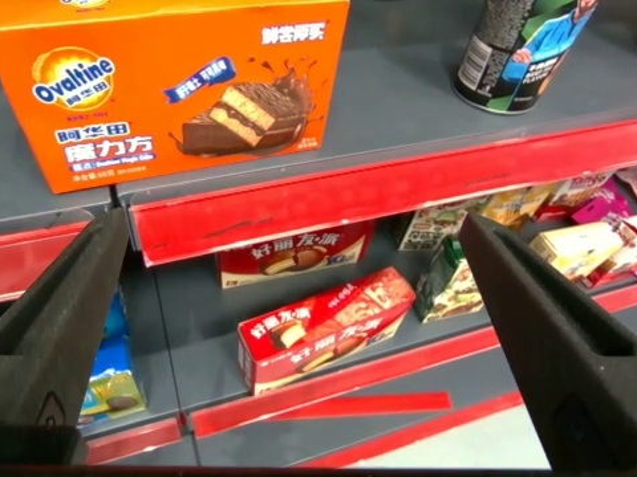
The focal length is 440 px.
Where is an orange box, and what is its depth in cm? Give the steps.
Position in the image: (162, 92)
Edge pixels: (7, 97), (331, 97)
Apparent size = 331 - 7 = 324 px
Physical size ~ 18.1 cm
Distance = focal length * physical size / apparent size = 440 * 18.1 / 324 = 24.6 cm
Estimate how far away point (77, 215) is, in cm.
26.7
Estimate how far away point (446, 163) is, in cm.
32.4
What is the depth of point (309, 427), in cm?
71.3
